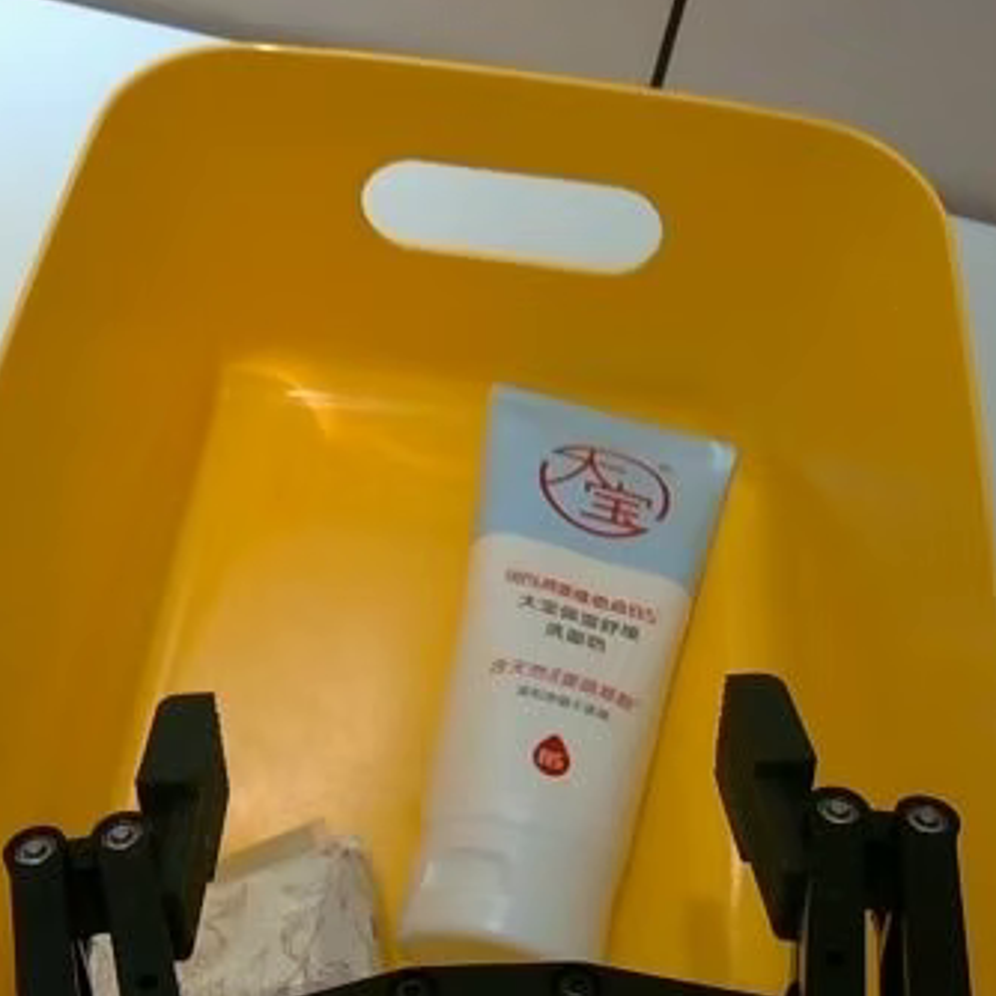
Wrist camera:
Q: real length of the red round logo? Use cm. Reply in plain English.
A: 3.9 cm or so.
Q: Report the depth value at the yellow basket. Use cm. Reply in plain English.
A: Depth: 26.7 cm.
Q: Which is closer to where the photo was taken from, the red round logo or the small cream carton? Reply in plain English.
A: The nearer one is the small cream carton.
